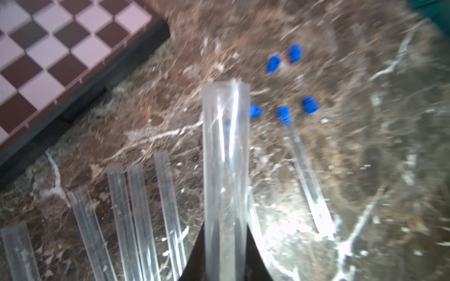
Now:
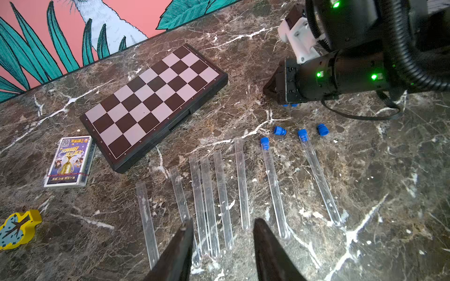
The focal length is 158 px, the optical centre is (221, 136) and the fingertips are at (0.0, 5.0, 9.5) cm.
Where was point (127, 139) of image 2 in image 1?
out of view
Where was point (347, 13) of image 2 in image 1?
out of view
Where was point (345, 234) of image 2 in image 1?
[337, 248]
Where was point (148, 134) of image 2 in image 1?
[14, 136]
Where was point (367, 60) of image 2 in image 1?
out of view
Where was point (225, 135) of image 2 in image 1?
[170, 123]
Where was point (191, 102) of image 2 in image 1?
[100, 69]
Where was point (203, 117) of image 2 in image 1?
[132, 95]
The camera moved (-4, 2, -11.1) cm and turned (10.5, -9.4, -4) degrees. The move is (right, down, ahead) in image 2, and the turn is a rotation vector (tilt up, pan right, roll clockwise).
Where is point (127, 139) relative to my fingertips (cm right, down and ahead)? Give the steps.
Match in image 1: out of view, so can't triangulate
Depth by eye ≈ 29.0 cm
Right of the camera = (x − centre x) × depth / focal length = (127 − 221) × 29.0 / 158 = -17.3 cm
Down from the camera = (y − centre y) × depth / focal length = (139 − 136) × 29.0 / 158 = 0.6 cm
From the fingertips = (right, down, depth) − fingertips = (-17.3, 0.6, 29.0) − (0.0, 5.0, 9.5) = (-17.3, -4.4, 19.5) cm
Between the fingers? no
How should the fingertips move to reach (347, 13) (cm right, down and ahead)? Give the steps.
Match in image 1: out of view, so can't triangulate
Depth by eye ≈ 15.0 cm
Right of the camera ≈ 12.1 cm
Down from the camera ≈ -11.0 cm
From the fingertips = (right, down, depth) − fingertips = (12.1, -11.0, 15.0) − (0.0, 5.0, 9.5) = (12.1, -16.0, 5.5) cm
Between the fingers? no
